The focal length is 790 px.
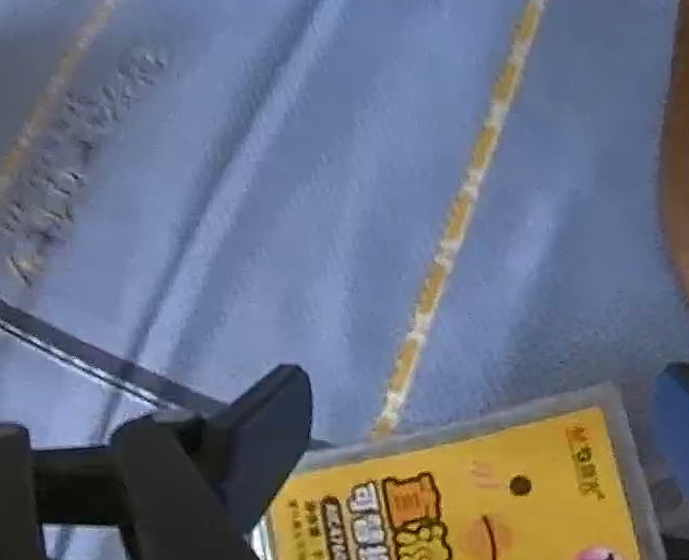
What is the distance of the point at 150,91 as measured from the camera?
22.0cm

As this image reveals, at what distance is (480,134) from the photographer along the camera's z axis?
185mm

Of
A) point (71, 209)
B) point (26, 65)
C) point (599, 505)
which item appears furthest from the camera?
point (26, 65)

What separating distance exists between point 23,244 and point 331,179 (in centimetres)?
9.3

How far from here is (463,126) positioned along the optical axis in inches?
7.36

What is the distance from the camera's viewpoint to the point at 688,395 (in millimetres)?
105

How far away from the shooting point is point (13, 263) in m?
0.21

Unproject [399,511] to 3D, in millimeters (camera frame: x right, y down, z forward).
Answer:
(9, 44, 147)

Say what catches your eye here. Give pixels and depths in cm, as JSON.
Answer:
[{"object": "yellow packet", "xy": [469, 521], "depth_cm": 14.3}]

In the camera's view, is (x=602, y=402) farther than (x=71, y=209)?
No

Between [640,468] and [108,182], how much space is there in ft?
0.50

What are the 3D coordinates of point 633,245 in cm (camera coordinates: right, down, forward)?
(6.3, -0.7, 16.4)

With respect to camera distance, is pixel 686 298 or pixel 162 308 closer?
pixel 686 298

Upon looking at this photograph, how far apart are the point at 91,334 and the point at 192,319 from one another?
29mm

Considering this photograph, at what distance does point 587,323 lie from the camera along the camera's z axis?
16.1 cm

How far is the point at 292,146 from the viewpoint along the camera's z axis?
0.651 feet

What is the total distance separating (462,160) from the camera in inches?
7.24

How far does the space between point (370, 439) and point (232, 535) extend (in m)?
0.09
